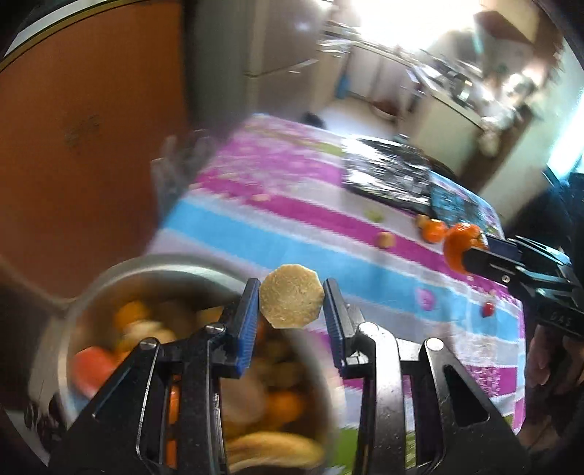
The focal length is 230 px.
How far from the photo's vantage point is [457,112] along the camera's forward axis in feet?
3.375

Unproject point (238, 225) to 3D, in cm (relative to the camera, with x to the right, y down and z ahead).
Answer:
(-7.3, -1.2, 32.3)

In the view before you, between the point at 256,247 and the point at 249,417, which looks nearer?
the point at 249,417

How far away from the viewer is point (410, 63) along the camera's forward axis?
5.935 ft

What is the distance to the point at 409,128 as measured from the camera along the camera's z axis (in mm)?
1514

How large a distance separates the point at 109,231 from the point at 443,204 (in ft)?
3.137

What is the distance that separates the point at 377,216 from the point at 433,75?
2.028 metres

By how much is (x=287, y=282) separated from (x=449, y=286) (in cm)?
35.0

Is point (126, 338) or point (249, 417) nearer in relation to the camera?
point (249, 417)

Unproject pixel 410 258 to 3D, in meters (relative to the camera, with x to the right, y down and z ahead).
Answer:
(0.200, 0.041, 0.330)

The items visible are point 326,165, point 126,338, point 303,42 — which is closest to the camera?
point 126,338

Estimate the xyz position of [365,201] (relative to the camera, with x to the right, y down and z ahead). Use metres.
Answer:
(0.139, -0.057, 0.387)

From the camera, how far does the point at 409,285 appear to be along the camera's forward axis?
302mm

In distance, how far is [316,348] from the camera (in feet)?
0.560

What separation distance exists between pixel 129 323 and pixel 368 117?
2646 millimetres

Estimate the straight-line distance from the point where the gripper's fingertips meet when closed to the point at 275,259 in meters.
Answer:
0.169

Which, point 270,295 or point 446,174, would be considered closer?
point 270,295

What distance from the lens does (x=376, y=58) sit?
1926 millimetres

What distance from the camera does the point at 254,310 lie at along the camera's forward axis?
9.9cm

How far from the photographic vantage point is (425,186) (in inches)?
16.62

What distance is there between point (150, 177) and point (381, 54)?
2.771 meters

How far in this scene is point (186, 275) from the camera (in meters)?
0.202

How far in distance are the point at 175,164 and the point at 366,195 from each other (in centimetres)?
55.2

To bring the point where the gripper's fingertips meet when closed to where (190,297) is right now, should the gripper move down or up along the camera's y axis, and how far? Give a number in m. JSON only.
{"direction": "down", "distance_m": 0.033}

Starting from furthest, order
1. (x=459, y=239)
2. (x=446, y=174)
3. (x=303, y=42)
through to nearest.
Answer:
1. (x=446, y=174)
2. (x=303, y=42)
3. (x=459, y=239)

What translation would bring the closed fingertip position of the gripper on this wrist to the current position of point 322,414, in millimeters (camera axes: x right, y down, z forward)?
(28, 116, 9)

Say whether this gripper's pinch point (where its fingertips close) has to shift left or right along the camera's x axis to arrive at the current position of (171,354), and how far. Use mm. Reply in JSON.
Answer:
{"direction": "left", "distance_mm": 41}
